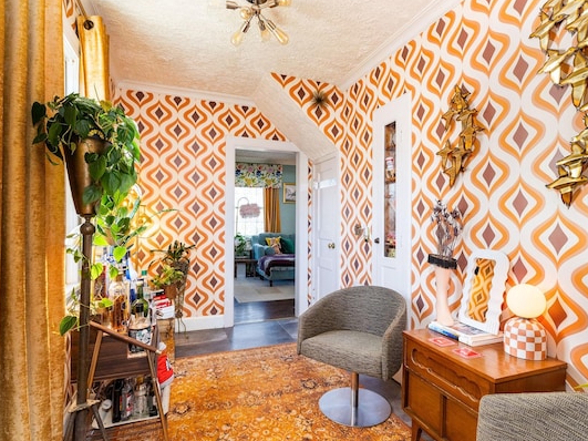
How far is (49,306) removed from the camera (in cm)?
140

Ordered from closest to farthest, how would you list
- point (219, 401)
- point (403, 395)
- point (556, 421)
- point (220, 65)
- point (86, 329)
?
point (556, 421) < point (86, 329) < point (403, 395) < point (219, 401) < point (220, 65)

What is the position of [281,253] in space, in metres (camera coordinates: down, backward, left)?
(0.76, -7.96, 0.27)

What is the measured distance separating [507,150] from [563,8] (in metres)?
0.66

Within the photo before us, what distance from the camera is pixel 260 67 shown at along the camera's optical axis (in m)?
3.38

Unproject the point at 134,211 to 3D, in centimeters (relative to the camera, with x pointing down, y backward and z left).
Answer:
(-5, -191, 86)

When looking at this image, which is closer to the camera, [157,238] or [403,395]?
[403,395]

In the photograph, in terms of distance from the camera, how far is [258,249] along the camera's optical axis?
7782 mm

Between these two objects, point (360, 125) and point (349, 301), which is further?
point (360, 125)

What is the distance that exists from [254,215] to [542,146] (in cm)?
751

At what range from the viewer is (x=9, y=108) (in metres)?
1.10

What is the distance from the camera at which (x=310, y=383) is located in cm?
270

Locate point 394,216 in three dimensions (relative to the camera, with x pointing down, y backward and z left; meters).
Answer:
(-0.03, -2.84, -0.86)

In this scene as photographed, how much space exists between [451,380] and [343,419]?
2.97ft

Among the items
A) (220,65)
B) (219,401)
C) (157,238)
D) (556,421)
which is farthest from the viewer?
(157,238)

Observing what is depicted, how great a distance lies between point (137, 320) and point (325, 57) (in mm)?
2626

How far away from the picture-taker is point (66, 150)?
121cm

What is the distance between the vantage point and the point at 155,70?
11.5ft

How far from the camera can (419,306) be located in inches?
98.5

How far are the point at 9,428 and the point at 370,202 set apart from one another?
2.75m

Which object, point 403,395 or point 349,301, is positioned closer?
point 403,395

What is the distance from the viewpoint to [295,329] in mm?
4134

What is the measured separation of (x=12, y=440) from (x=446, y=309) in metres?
1.97
